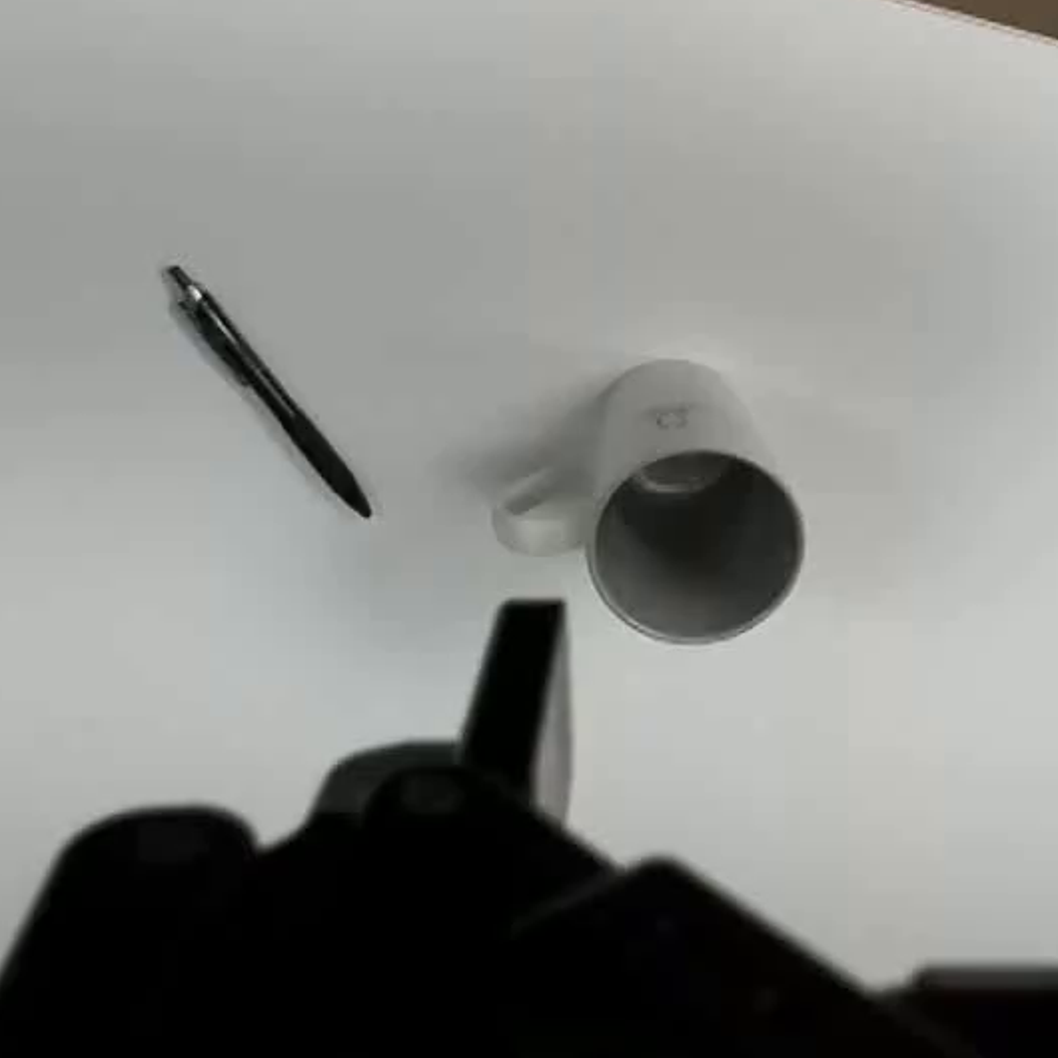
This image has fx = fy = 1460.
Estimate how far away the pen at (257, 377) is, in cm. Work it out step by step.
Real size ≈ 13.9 cm
Edge pixels: (166, 271), (372, 512)
Size in pixels = sqrt((372 - 166)^2 + (512 - 271)^2) = 317 px
Distance = focal length * real size / size in pixels = 1460 * 13.9 / 317 = 64.0 cm
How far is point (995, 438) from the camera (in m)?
0.696
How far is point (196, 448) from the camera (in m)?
0.662
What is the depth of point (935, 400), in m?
0.686
